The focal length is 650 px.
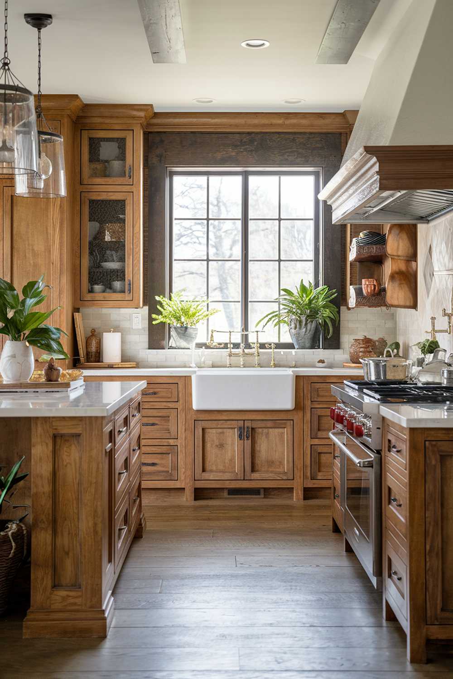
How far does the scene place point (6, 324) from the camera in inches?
124

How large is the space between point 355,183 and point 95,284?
253 centimetres

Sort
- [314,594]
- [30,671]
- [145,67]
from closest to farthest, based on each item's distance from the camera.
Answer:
[30,671], [314,594], [145,67]

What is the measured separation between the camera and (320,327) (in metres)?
5.43

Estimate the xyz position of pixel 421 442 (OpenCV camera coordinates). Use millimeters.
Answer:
(721, 384, 2420)

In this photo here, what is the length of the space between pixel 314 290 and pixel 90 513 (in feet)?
10.8

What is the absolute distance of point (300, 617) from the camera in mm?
2805

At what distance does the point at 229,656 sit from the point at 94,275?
11.2 feet

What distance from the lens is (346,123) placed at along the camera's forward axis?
531cm

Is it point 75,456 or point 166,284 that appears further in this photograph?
point 166,284

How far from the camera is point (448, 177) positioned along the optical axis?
2965 millimetres

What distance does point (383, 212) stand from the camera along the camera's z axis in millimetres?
3973

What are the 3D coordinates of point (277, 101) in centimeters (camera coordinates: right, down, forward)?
(39, -185, 509)

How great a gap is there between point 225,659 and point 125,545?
105cm

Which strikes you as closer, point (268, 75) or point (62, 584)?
point (62, 584)

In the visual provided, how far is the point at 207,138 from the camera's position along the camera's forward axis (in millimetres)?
5414

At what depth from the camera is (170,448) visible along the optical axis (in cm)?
486

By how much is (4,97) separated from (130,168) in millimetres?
2711

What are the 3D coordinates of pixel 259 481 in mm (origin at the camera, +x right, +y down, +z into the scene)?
(247, 1058, 4852)

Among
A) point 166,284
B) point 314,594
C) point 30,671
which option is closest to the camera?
point 30,671

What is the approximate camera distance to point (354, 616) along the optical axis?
282cm

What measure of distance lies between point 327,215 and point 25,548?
3677mm
